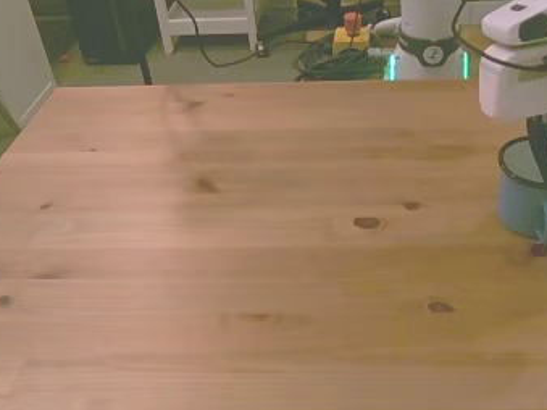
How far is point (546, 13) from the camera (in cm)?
59.8
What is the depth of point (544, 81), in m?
0.63
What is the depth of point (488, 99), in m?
0.64
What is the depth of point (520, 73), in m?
0.63
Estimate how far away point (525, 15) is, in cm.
60.3
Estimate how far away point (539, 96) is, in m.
0.64
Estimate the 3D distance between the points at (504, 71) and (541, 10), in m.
0.07
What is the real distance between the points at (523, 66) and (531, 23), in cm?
4.8
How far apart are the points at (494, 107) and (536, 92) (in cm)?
4.6
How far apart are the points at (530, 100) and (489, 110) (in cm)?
4.2
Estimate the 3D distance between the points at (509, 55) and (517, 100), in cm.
5.0
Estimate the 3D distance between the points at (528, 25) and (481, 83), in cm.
7.8
